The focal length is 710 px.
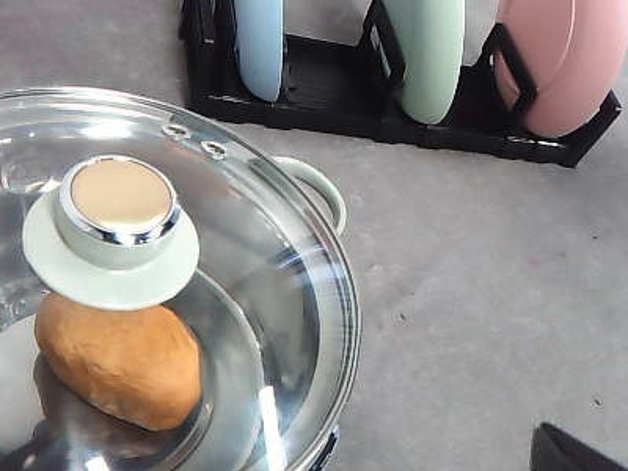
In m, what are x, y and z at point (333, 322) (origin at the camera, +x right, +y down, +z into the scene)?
(0.010, 0.044, 0.358)

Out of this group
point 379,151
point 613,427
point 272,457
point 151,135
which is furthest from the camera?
point 379,151

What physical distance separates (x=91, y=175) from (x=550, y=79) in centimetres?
50.8

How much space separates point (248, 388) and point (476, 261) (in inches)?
11.04

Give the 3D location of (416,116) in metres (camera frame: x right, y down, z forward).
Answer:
(0.096, -0.110, 0.673)

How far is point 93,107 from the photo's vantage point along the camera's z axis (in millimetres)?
379

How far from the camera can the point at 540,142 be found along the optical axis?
0.730 metres

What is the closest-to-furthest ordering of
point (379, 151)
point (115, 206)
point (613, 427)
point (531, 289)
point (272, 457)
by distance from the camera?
point (115, 206), point (272, 457), point (613, 427), point (531, 289), point (379, 151)

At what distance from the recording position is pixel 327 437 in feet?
1.022

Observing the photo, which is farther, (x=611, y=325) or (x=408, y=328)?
(x=611, y=325)

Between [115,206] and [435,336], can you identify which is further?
[435,336]

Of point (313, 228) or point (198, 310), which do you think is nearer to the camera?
point (313, 228)

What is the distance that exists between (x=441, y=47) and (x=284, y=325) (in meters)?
0.306

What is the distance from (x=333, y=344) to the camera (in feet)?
1.146

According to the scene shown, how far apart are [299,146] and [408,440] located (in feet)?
0.940

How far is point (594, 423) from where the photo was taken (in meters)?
0.546

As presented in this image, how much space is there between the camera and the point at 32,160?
1.231 feet

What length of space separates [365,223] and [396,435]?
0.639 feet

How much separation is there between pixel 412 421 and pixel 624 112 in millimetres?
562

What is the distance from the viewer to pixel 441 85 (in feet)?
2.067

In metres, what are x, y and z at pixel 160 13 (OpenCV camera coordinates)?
(-0.149, -0.216, 0.711)

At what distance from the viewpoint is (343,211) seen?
0.429 meters

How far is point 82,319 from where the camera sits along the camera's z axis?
332mm
